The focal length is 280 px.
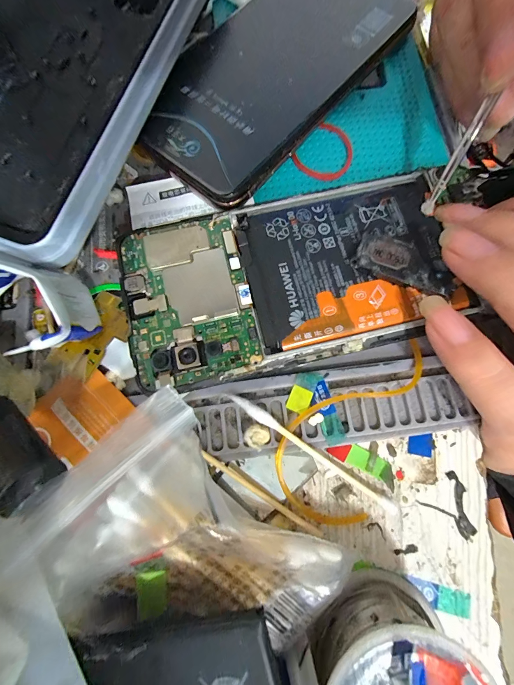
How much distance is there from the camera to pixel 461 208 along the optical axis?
4.47 inches

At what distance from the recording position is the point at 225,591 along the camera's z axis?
0.263 ft

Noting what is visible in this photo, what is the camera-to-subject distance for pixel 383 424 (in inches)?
4.49

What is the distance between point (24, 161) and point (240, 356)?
11.8 cm

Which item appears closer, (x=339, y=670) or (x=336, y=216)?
(x=339, y=670)

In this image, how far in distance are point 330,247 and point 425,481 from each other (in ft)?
0.349

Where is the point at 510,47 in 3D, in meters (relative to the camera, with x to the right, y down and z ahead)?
(0.088, -0.102, 0.096)

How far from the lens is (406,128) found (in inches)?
5.55

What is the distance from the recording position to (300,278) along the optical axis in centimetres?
11.4

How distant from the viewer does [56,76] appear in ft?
0.390

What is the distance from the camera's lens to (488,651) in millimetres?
101

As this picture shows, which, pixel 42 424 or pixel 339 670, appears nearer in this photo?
pixel 339 670

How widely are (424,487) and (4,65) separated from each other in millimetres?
253

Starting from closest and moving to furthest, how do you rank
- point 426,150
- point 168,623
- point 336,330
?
point 168,623
point 336,330
point 426,150

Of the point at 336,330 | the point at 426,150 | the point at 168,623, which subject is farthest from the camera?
the point at 426,150

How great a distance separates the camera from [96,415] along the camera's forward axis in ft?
0.365

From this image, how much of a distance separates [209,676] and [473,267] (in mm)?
142

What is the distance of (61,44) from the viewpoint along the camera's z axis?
12.2 cm

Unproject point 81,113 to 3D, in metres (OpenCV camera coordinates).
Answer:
(-0.075, -0.097, 0.117)

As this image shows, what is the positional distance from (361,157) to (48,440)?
0.191 metres

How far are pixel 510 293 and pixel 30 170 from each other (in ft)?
0.598

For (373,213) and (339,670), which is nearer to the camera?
(339,670)

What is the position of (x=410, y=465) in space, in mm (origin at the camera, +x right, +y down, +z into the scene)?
(65, 52, 117)
